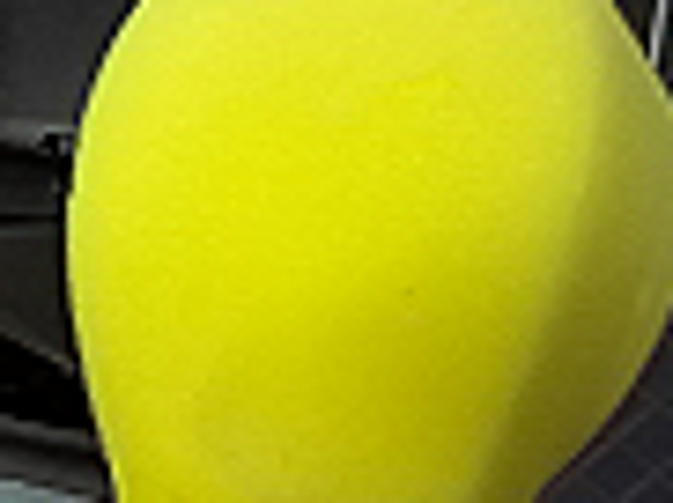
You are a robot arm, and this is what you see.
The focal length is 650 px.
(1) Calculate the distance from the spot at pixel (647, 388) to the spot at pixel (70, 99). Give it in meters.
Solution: That's roughly 0.599m.
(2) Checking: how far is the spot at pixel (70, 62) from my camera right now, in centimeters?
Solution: Looks like 43.1cm.
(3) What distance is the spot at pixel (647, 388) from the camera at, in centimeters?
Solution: The spot at pixel (647, 388) sits about 68.2cm away.
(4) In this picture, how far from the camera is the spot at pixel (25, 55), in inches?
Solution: I'd estimate 17.1in.
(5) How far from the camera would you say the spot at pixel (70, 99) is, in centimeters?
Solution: The depth is 42.9cm.
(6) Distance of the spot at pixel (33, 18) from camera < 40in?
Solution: Yes.
